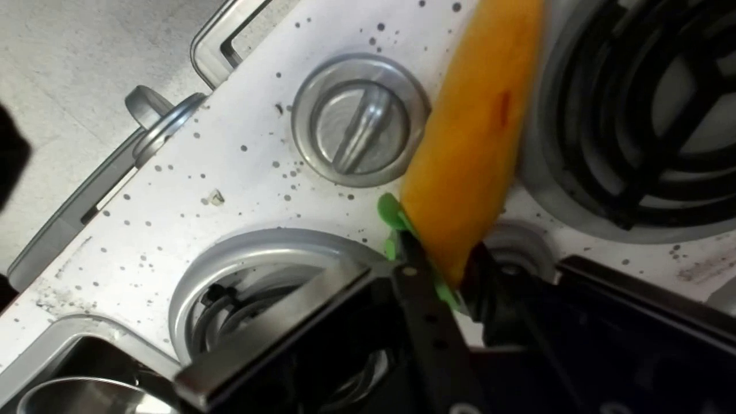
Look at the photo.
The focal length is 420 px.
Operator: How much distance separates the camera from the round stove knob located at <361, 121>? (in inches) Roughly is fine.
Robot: around 6 inches
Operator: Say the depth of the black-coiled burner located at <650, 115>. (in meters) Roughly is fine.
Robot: around 0.15 meters
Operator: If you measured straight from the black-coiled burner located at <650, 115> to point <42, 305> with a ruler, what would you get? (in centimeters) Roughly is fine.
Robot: around 30 centimeters
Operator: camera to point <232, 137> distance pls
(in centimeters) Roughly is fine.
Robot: around 18 centimeters
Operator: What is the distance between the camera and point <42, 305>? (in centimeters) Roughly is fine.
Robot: around 23 centimeters
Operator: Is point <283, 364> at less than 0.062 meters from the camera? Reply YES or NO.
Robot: NO
